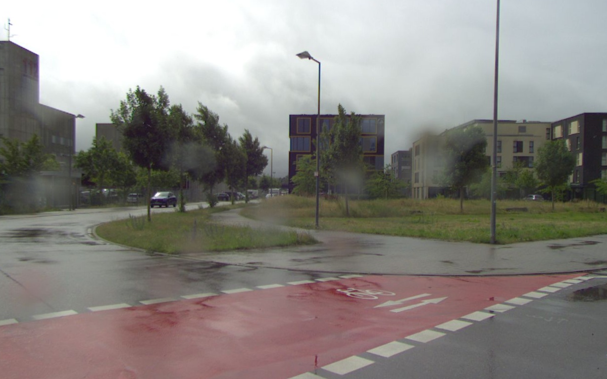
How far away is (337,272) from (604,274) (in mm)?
5332

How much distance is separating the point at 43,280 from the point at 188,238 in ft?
19.0

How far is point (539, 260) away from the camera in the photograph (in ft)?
38.8

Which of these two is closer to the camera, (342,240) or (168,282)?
(168,282)

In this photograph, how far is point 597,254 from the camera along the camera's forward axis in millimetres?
13351

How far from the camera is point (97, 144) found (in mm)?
47902

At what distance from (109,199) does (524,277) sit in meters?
49.7

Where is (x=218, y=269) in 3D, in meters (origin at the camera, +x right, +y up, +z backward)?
(-1.84, -1.64, -10.44)

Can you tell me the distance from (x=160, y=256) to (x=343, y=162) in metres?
19.4

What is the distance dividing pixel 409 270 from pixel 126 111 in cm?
1755

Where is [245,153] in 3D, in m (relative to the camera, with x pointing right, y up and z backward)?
(-6.59, 3.93, -55.33)

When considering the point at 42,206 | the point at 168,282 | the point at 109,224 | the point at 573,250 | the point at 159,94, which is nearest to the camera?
the point at 168,282

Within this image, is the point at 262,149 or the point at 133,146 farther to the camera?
the point at 262,149

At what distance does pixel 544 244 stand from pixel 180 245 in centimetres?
1089

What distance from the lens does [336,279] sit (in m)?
9.11

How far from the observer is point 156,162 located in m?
23.0

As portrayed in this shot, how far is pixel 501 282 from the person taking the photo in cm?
892

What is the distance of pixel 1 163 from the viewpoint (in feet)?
111

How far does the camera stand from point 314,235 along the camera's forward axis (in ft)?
60.0

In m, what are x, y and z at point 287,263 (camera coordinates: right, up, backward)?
(-0.37, -1.64, -11.28)

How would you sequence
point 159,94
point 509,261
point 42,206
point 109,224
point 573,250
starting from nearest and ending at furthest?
point 509,261 < point 573,250 < point 109,224 < point 159,94 < point 42,206

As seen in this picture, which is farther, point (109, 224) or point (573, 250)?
point (109, 224)

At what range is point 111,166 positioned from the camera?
1868 inches
